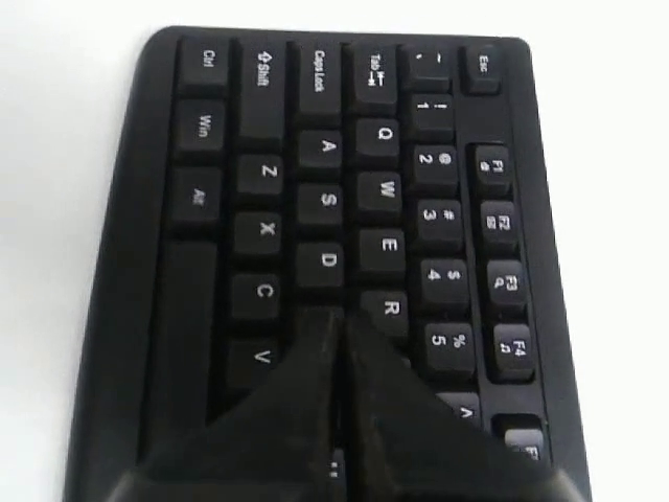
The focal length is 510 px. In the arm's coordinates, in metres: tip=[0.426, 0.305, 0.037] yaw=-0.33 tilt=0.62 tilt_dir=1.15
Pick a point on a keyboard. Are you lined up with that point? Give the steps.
Keyboard: pixel (261, 158)
Spot straight below the gripper: (330, 372)
Offset right in the image ≈ -0.023 m
Offset up in the image ≈ 0.066 m
Image right, in the arm's axes = (cos(yaw), sin(yaw)) = (cos(-0.33), sin(-0.33)) = (0.946, -0.324)
Image up, in the arm's axes = (-sin(yaw), cos(yaw)) = (0.324, 0.946)
Move = offset right × image right + offset up × image up = -0.023 × (0.946, -0.324) + 0.066 × (0.324, 0.946) = (0.000, 0.070) m
Target = tip + move = (0.426, 0.305) + (0.000, 0.070) = (0.426, 0.375) m
Length of the move = √(0.000² + 0.070²) = 0.070 m
Lined up (within 0.02 m)? 0.070 ≥ 0.02, so no
